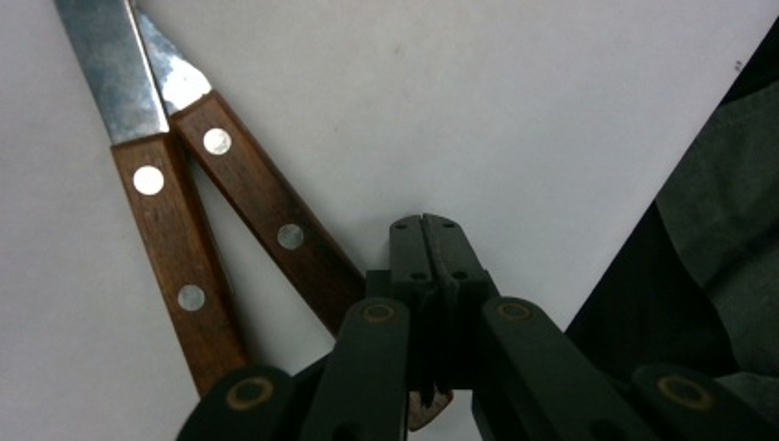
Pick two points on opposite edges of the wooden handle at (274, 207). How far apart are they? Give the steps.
Physical size ≈ 1.3 cm
Endpoints: (250, 227), (295, 192)
Size in the image = √((295 − 250)² + (227 − 192)²) = 57 px
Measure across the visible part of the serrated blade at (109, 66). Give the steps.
Physical size ≈ 1.3 cm
Endpoints: (86, 74), (143, 55)
Size in the image = √((143 − 86)² + (74 − 55)²) = 60 px
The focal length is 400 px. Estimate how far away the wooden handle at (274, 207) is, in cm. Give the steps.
Depth = focal length × physical size / size in the image = 400 × 1.3 / 57 = 9.1 cm
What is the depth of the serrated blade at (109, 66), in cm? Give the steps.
Depth = focal length × physical size / size in the image = 400 × 1.3 / 60 = 8.7 cm
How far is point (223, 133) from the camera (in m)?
0.09
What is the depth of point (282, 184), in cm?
9.5
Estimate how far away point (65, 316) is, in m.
0.10
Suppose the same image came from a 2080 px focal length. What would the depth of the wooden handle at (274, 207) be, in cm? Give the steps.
Depth = focal length × physical size / size in the image = 2080 × 1.3 / 57 = 47.4 cm
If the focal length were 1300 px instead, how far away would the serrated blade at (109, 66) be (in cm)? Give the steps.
Depth = focal length × physical size / size in the image = 1300 × 1.3 / 60 = 28.2 cm
